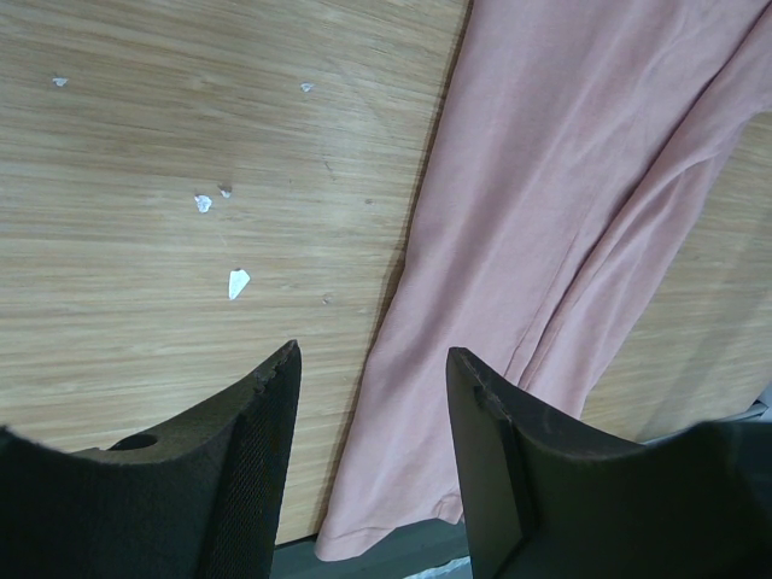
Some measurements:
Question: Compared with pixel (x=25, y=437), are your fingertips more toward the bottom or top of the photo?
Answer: top

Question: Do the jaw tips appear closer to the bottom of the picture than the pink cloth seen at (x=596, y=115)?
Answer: yes

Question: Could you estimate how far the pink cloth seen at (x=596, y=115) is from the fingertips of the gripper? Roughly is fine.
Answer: 0.19 metres

